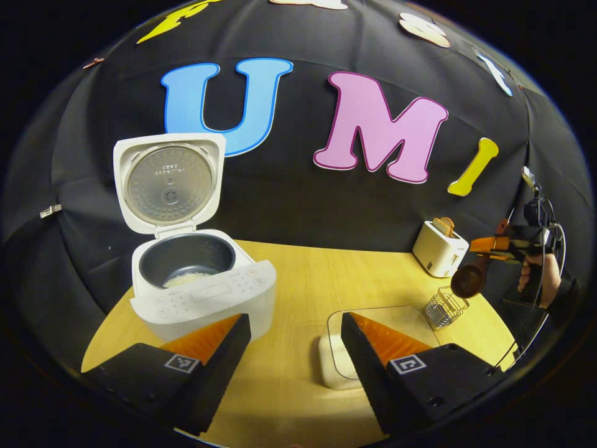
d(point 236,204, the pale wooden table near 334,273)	375 mm
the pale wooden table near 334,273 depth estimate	584 mm
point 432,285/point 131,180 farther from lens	point 432,285
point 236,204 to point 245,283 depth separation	292 mm
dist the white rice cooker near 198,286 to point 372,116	524 mm
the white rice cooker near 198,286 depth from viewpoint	229 mm
